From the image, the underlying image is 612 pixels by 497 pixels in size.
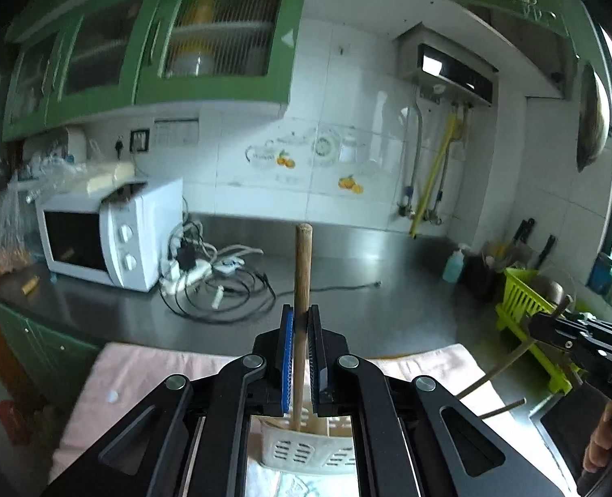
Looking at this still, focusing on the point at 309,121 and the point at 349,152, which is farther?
the point at 349,152

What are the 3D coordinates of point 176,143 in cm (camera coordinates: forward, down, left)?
(72.0, -36.2, 44.2)

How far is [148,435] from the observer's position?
0.044 metres

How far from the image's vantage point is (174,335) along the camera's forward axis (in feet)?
1.463

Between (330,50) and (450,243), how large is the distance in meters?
0.896

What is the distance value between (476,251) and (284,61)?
96.6cm

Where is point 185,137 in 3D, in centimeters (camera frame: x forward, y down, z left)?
(71.9, -37.6, 40.6)

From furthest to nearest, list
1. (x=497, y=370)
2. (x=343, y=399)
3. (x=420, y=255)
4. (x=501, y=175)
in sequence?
(x=420, y=255), (x=501, y=175), (x=497, y=370), (x=343, y=399)

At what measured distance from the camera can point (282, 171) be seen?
0.820 metres

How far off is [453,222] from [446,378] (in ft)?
2.475

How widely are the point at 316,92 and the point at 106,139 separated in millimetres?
797

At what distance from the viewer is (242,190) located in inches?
32.55

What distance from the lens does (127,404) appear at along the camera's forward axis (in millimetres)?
253

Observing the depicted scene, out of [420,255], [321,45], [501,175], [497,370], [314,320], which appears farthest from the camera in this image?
[420,255]

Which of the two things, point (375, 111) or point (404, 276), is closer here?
point (375, 111)

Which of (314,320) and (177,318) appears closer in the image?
(314,320)

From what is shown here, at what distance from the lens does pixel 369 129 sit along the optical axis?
79.2cm

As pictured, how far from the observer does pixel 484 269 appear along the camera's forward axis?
78.0 centimetres

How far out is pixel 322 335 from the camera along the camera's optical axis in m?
0.095

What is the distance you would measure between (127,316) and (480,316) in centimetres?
101.1

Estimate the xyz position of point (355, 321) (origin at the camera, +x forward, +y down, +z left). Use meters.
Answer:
(0.596, 0.182, -0.124)

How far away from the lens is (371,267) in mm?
910

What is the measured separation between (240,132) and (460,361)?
90.3 centimetres
